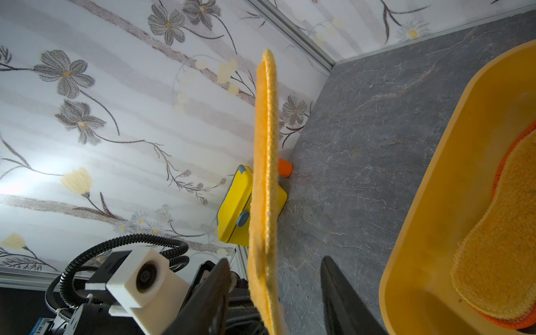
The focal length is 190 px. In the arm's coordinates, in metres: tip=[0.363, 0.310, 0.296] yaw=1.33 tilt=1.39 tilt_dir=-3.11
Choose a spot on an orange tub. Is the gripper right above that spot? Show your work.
Orange tub: pixel (423, 306)
Spot straight below the gripper: (482, 323)
Gap right in the picture ≈ -0.047 m
Gap up in the picture ≈ 0.019 m
Picture right, in the arm's axes = (cos(yaw), sin(yaw)) = (cos(1.33), sin(1.33)) = (0.238, 0.971)
Picture up, in the arm's axes = (-sin(yaw), cos(yaw)) = (-0.971, 0.238)
Move = gap right * picture right + gap up * picture up = -0.047 * (0.238, 0.971) + 0.019 * (-0.971, 0.238) = (-0.030, -0.041) m
Goal = tip + move = (0.363, 0.310) + (-0.030, -0.041) = (0.333, 0.269) m
Length of the move = sqrt((-0.030)^2 + (-0.041)^2) = 0.051 m
Lined up (within 0.02 m)? 0.051 >= 0.02, so no
